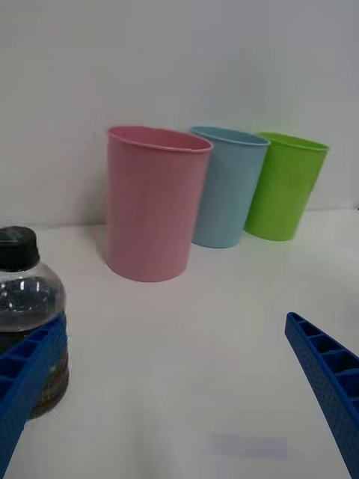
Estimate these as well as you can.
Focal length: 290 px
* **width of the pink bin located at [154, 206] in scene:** 15 centimeters
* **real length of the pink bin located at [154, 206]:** 27 centimeters
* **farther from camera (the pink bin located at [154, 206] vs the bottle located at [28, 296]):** the pink bin
